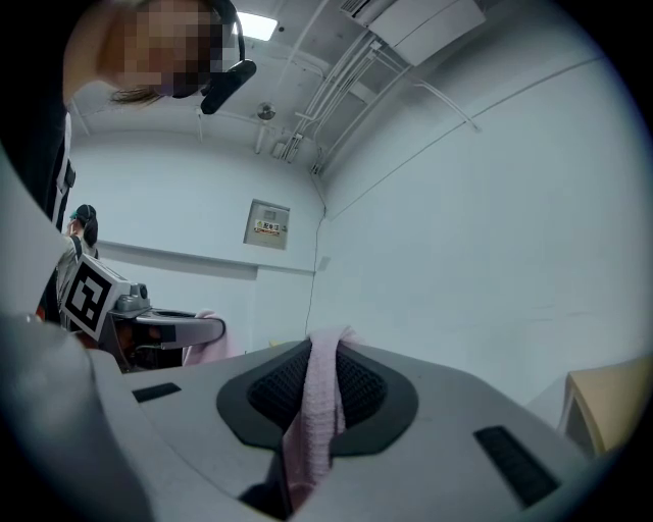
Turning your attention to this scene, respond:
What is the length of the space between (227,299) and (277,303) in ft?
1.759

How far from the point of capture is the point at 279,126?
1.462 meters

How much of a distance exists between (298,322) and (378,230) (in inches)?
51.28

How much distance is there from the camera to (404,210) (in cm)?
100.5

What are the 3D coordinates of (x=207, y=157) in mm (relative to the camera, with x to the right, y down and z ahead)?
(-1424, -1330, 1403)

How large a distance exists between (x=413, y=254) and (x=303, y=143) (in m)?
1.933

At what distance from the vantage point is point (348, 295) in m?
1.455

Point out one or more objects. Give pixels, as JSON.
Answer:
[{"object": "lit ceiling panel", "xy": [259, 24]}]

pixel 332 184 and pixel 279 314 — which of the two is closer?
pixel 279 314

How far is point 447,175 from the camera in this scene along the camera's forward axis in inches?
28.11

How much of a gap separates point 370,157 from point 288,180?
1110 mm

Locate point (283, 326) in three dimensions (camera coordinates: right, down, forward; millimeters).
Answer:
(-442, 685, 1613)

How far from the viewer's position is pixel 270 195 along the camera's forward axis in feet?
5.769

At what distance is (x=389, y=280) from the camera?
1.061 m

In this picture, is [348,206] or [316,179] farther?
[316,179]

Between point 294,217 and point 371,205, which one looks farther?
point 294,217

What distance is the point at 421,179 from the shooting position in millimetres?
878

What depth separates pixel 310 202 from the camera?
2.034 meters
